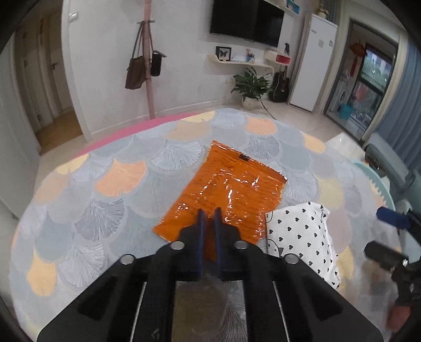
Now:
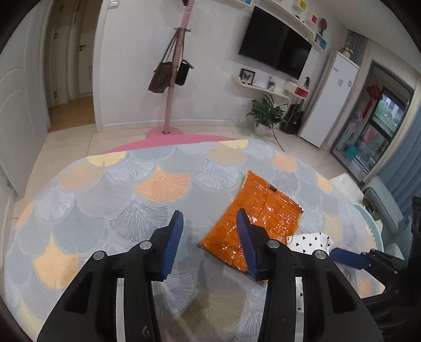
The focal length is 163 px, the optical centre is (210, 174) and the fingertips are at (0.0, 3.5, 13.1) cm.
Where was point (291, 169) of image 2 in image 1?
[269, 132]
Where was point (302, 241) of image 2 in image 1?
[285, 216]
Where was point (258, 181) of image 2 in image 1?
[225, 151]
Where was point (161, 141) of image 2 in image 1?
[121, 133]
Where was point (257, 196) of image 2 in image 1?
[221, 169]
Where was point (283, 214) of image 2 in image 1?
[259, 186]
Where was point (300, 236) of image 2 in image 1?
[283, 211]
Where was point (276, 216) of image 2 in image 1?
[248, 190]
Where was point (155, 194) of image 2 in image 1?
[112, 188]
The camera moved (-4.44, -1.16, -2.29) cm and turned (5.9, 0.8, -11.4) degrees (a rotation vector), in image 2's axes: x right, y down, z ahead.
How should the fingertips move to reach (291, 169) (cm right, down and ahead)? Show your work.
Same point in image 1: (269, 132)
Lens distortion: too large to triangulate
Depth by eye ≈ 24.6 cm
Right of the camera ≈ 13.3 cm
Down from the camera ≈ -0.8 cm
Offset = (right, down, depth) − fingertips = (13.3, -0.8, 24.6) − (0.0, 3.5, 13.1) = (13.3, -4.3, 11.5) cm
Between the fingers? no
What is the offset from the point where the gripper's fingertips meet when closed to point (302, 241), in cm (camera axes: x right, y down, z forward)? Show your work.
Same point in image 1: (285, 216)
Lens distortion: too large to triangulate
Depth by eye ≈ 14.0 cm
Right of the camera ≈ 9.6 cm
Down from the camera ≈ 7.0 cm
Offset = (right, down, depth) − fingertips = (9.6, 7.0, 14.0) − (0.0, 3.5, 13.1) = (9.6, 3.5, 0.9) cm
Between the fingers? no
